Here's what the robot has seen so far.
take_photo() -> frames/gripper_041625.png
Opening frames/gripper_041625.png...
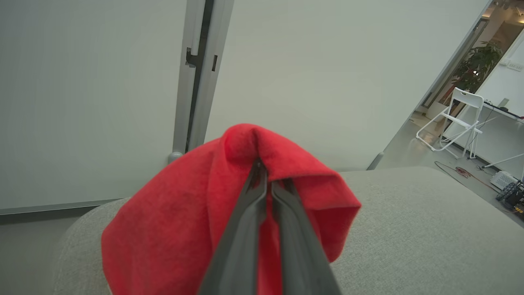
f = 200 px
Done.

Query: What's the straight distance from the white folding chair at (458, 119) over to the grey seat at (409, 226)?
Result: 318.9 cm
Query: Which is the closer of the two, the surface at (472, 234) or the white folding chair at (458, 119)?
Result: the surface at (472, 234)
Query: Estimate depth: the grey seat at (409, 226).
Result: 36.1 cm
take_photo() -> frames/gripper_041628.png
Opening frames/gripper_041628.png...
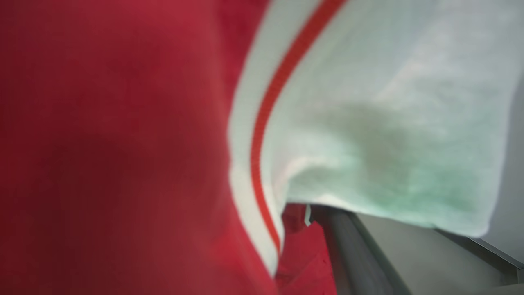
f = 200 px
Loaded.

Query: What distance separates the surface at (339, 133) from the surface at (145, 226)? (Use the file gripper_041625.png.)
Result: 77.3 cm
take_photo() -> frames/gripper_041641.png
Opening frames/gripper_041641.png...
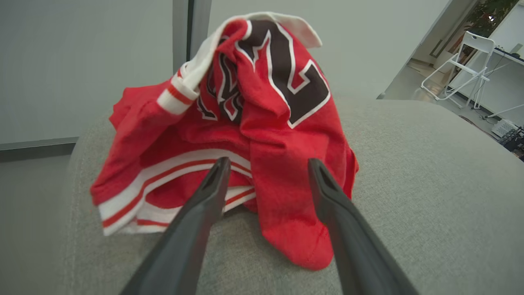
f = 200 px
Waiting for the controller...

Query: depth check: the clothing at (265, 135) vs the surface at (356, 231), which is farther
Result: the clothing at (265, 135)
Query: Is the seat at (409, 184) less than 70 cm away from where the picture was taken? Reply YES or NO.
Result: YES
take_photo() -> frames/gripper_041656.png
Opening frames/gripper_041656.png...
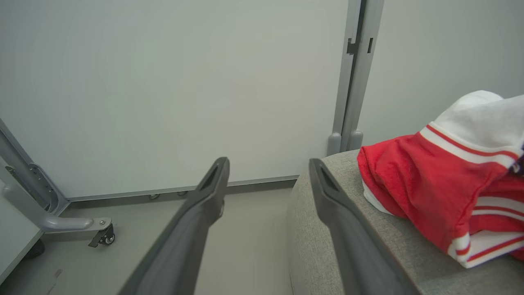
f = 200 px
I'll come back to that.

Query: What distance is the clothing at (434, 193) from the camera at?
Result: 15.1 cm
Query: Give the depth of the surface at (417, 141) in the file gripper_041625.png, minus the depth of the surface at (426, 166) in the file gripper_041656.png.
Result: 247.9 cm
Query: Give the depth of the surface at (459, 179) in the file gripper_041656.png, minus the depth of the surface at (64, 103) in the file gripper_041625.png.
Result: -22.3 cm
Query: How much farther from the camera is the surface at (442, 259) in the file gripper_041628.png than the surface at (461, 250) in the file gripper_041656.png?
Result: 38.8 cm
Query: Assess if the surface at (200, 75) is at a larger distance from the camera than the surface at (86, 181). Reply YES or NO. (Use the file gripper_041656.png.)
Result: NO
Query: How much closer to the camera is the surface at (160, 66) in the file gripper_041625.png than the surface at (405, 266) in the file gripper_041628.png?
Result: 9.9 cm
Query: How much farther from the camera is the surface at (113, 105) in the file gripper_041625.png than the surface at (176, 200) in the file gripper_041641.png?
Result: 26.5 cm
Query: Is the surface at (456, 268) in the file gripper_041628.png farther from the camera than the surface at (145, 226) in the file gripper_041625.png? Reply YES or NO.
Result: YES
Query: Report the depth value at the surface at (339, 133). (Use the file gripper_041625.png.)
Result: 78.8 cm
